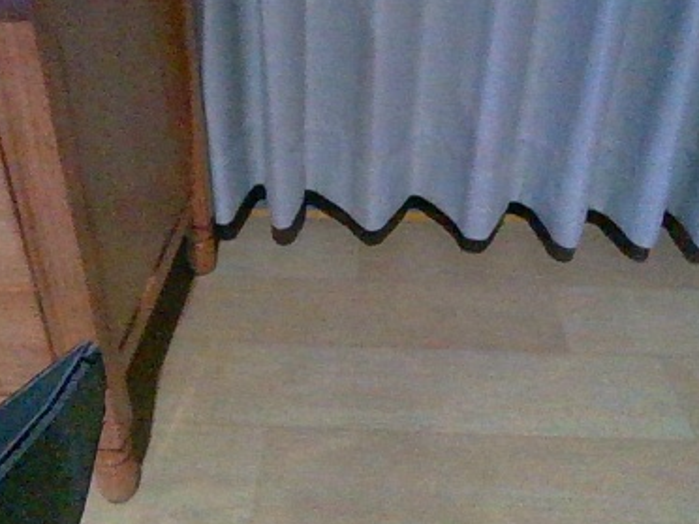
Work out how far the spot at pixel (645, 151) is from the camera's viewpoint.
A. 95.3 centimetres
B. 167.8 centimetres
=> A.
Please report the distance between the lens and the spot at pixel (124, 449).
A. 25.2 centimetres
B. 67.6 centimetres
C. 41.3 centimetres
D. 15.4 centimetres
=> B.
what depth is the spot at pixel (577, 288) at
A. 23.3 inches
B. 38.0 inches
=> B.
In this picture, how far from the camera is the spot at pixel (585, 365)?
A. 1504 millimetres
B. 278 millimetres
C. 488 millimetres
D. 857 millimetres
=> D.
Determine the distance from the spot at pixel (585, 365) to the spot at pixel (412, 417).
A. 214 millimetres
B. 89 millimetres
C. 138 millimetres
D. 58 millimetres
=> A.
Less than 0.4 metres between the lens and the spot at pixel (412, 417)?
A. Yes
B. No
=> B.
